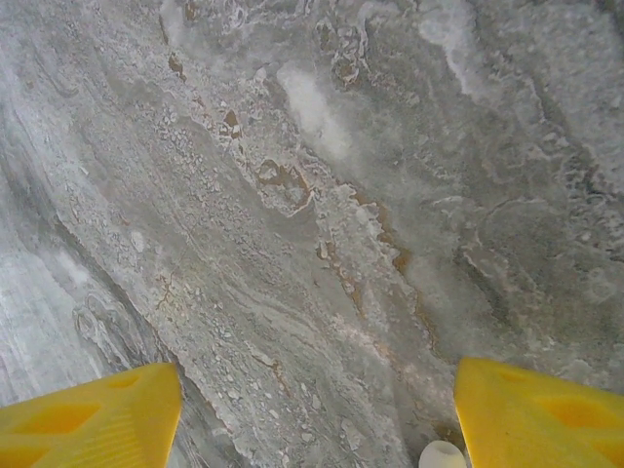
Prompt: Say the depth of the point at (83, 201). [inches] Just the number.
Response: 8.0

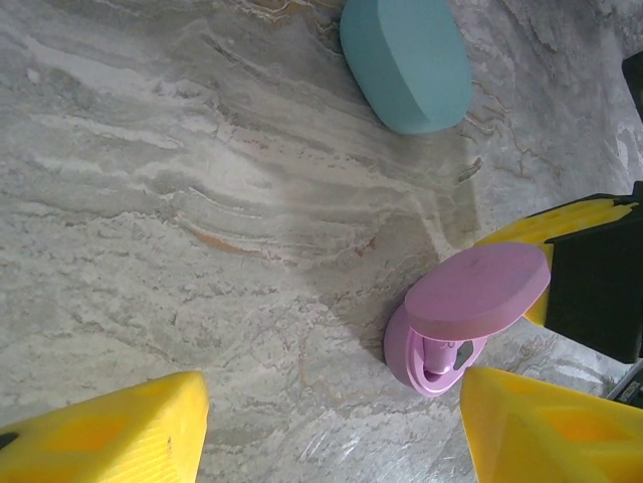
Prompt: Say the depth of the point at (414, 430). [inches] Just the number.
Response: 6.9

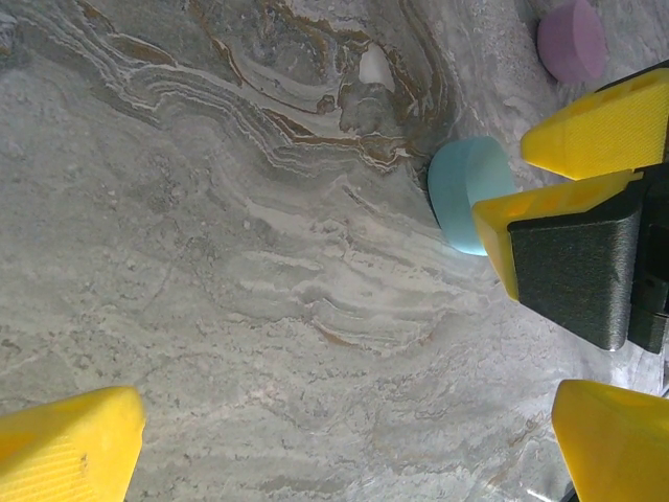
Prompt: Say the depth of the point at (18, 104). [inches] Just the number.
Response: 3.7

